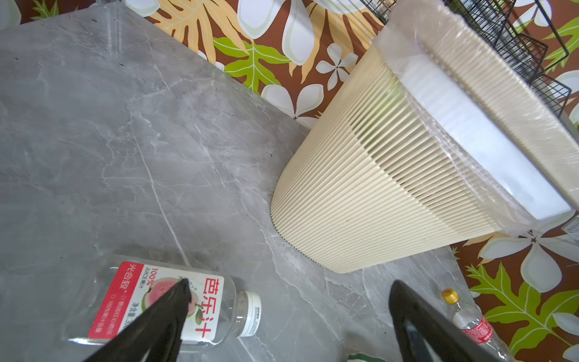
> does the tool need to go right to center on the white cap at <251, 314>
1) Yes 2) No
2
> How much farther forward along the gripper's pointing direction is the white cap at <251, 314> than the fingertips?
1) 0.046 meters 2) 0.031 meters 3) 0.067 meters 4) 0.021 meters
3
